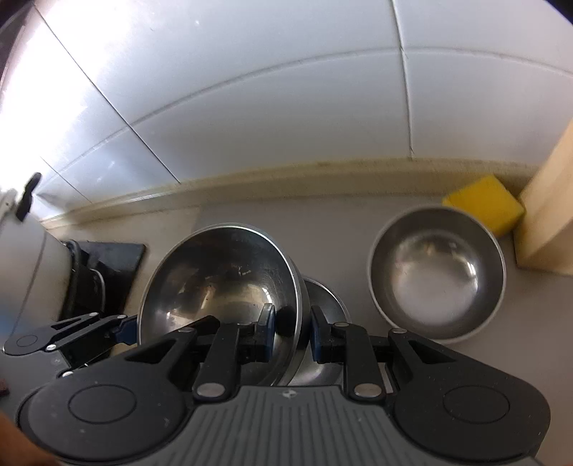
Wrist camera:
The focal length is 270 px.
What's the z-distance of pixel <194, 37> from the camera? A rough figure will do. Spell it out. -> seventeen centimetres
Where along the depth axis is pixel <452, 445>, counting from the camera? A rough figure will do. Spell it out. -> three centimetres
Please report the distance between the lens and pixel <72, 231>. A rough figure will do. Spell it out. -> fifty-nine centimetres
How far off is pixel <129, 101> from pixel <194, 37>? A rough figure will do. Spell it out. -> thirteen centimetres
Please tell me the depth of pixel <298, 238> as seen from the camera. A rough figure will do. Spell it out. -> thirty centimetres
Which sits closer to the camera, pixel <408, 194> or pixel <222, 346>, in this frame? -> pixel <222, 346>
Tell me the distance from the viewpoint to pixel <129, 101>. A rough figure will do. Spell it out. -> twenty-three centimetres
